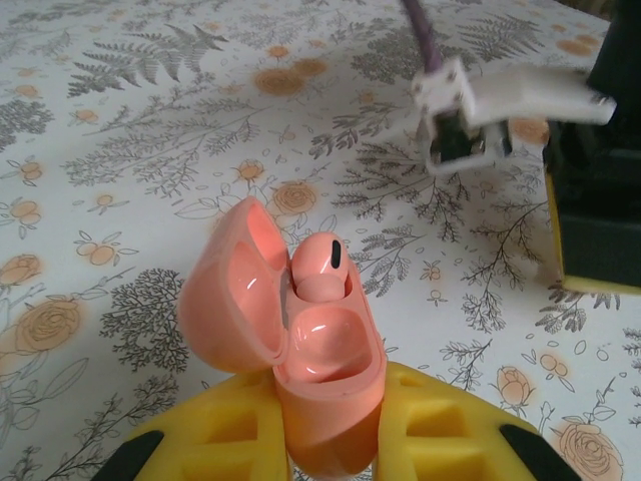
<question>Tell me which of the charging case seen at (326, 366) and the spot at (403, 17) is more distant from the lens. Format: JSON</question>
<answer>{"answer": "spot at (403, 17)"}</answer>
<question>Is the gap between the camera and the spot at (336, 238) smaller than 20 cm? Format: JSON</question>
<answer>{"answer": true}</answer>
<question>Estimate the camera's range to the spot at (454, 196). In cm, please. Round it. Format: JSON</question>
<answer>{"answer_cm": 27}</answer>
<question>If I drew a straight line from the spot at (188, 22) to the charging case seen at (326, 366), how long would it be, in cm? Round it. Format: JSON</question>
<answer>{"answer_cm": 43}</answer>
